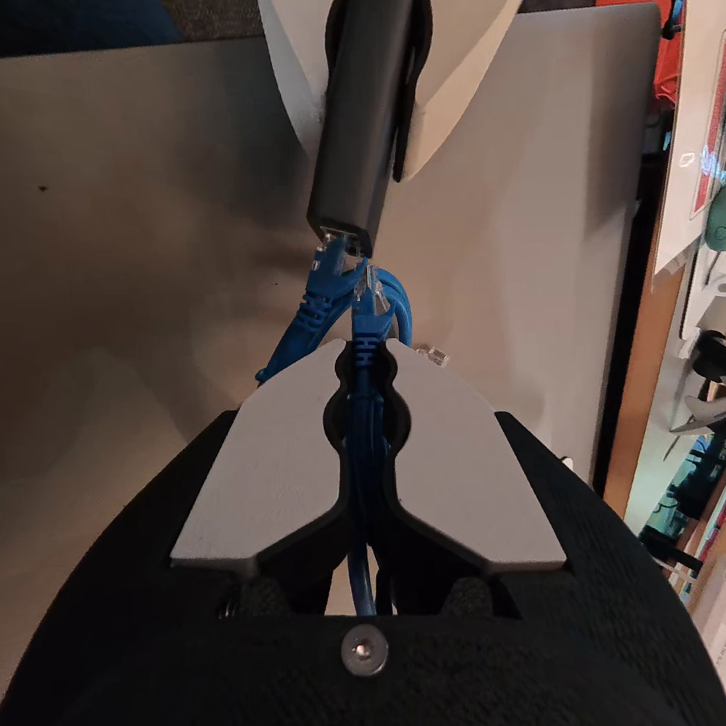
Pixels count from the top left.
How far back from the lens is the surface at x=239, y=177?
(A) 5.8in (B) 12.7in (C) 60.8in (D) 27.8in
(A) 5.8in
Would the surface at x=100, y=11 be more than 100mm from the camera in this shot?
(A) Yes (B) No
(A) Yes
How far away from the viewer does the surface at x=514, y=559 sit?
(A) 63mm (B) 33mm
(A) 63mm
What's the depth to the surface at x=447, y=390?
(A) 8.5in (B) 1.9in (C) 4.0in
(C) 4.0in
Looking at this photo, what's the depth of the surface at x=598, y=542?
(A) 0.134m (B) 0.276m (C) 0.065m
(C) 0.065m
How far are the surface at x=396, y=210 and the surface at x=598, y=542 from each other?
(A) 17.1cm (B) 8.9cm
(A) 17.1cm
